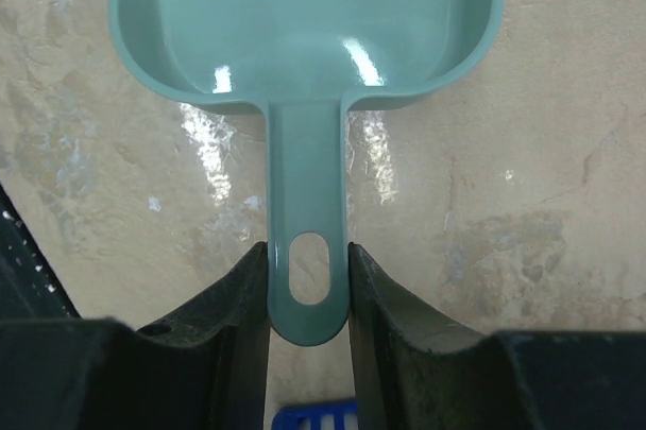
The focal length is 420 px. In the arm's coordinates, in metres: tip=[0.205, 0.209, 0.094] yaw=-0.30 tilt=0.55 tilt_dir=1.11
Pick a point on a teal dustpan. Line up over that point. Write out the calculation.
Teal dustpan: pixel (302, 33)
Going straight down, the gripper lands at: (297, 183)
Offset right in the image ~ 0.001 m
Offset up in the image ~ 0.076 m
Image right, in the arm's axes = (cos(yaw), sin(yaw)) = (cos(-0.30), sin(-0.30)) = (0.955, -0.296)
Image up, in the arm's axes = (-sin(yaw), cos(yaw)) = (0.296, 0.955)
Move = offset right * image right + offset up * image up = 0.001 * (0.955, -0.296) + 0.076 * (0.296, 0.955) = (0.023, 0.072) m
Goal = tip + move = (0.205, 0.209) + (0.023, 0.072) = (0.228, 0.281) m
Length of the move = sqrt(0.023**2 + 0.072**2) = 0.076 m
Lined up before moving (within 0.02 m)? 0.076 >= 0.02, so no
